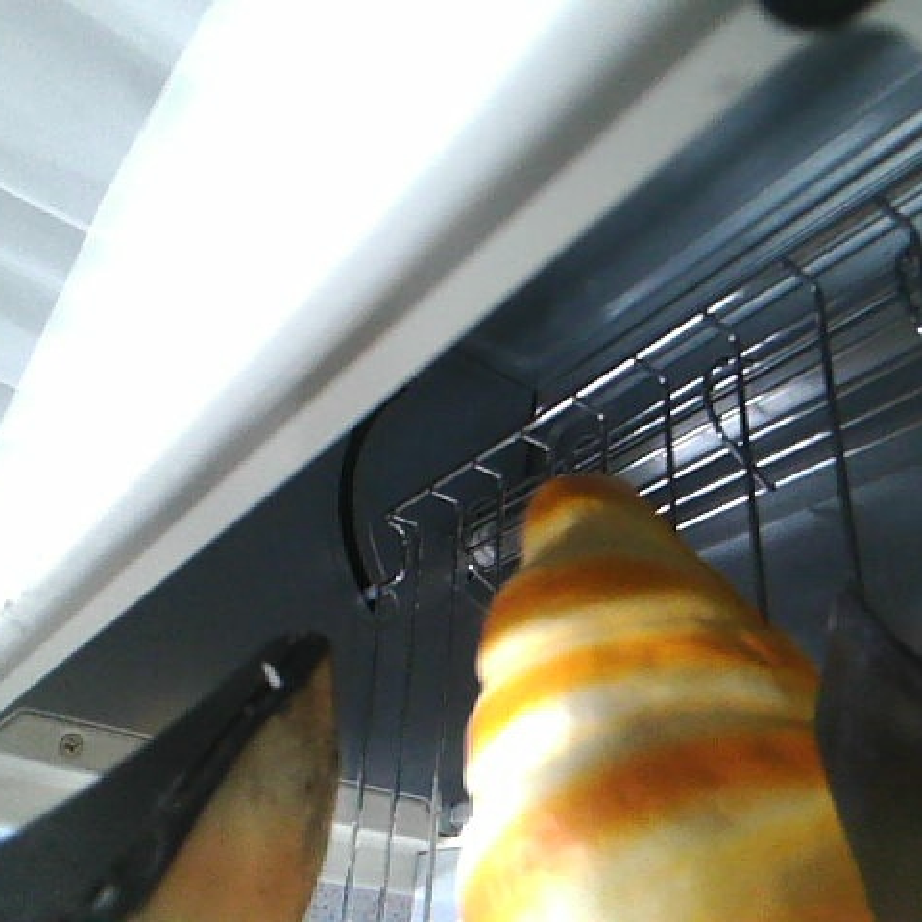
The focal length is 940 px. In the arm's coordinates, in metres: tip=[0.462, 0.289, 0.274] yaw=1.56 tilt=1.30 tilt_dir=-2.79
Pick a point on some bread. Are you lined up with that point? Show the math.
Bread: at (648, 782)
Where the gripper would land if lowered vertically: (575, 698)
Gap right in the picture ≈ -0.012 m (measured in the arm's xy plane; from this camera angle, the point appears right of the landing spot)
Gap up in the picture ≈ 0.000 m
Picture right, in the arm's axes = (cos(yaw), sin(yaw)) = (cos(1.56), sin(1.56)) = (0.011, 1.000)
Picture up, in the arm's axes = (-sin(yaw), cos(yaw)) = (-1.000, 0.011)
Move = gap right · picture right + gap up · picture up = -0.012 · (0.011, 1.000) + 0.000 · (-1.000, 0.011) = (0.000, -0.012) m
Target = tip + move = (0.462, 0.289) + (0.000, -0.012) = (0.462, 0.277) m
Length of the move = √(0.000² + (-0.012)²) = 0.012 m
Lined up (within 0.02 m)? 0.012 < 0.02, so yes
